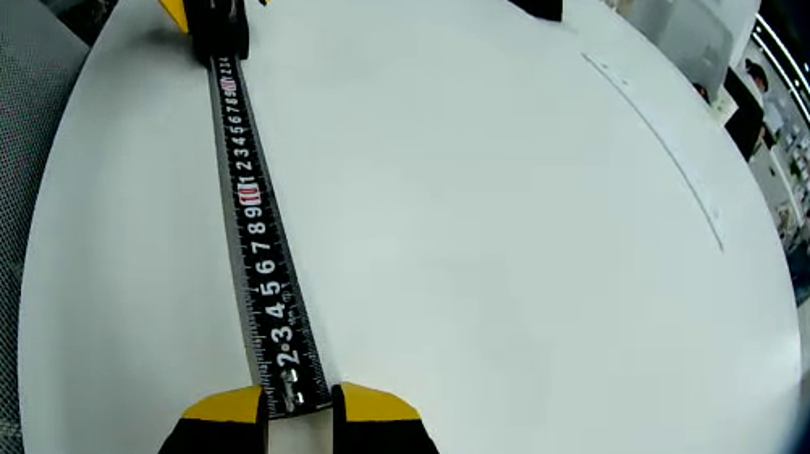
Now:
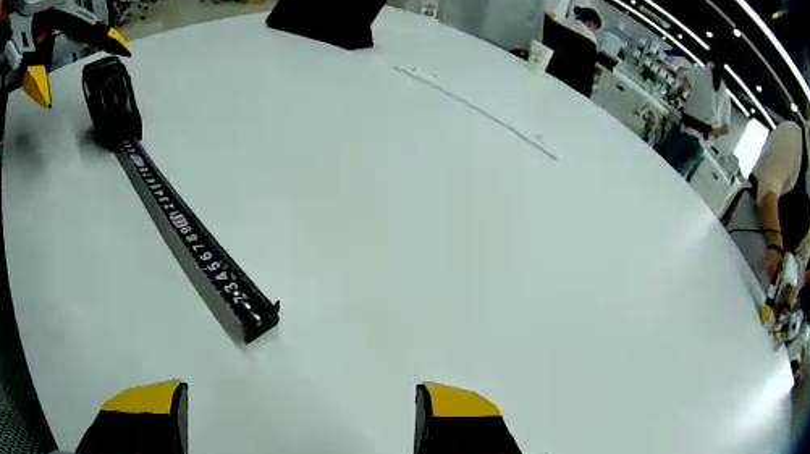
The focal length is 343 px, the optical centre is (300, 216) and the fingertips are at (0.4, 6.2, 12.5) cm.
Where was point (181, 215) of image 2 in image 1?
[255, 184]
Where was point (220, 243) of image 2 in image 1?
[285, 232]
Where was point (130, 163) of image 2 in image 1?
[217, 89]
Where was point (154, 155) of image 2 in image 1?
[252, 85]
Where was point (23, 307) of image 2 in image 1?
[42, 230]
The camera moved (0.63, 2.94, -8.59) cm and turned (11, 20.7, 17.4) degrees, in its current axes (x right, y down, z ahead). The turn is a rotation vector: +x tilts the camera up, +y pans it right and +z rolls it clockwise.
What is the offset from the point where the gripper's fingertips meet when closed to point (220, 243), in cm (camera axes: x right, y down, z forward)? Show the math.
In image 1: (285, 232)
Lens distortion: small
With the camera's turn undone = (285, 232) rotated by (-11, -20.7, -17.4) degrees = (169, 328)
Disparity in y = 328 - 243 = 85 px
Pixels from centre = 328 - 216 = 112 px
Depth = (focal length * move down - pixels from centre * move ahead) / disparity = (343 * 2.94 - 112 * (-8.59)) / 85 = (1008.42 - (-962.08)) / 85 = 1970.5 / 85 = 23.2 cm
Right of the camera = (x - centre x) * depth / focal length = (220 - 300) * 23.2 / 343 = -5.4 cm
Down from the camera = (y - centre y) * depth / focal length = (243 - 216) * 23.2 / 343 = 1.8 cm
Offset = (right, down, depth) - fingertips = (-5.4, 1.8, 23.2) - (0.4, 6.2, 12.5) = (-5.8, -4.4, 10.7) cm
Between the fingers? no
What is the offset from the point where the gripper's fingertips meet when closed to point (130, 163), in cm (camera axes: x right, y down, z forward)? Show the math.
In image 1: (217, 89)
Lens distortion: too large to triangulate
Depth by eye: about 27.3 cm
Right of the camera: about -15.0 cm
Down from the camera: about -4.6 cm
Offset = (right, down, depth) - fingertips = (-15.0, -4.6, 27.3) - (0.4, 6.2, 12.5) = (-15.4, -10.8, 14.8) cm
Between the fingers? no
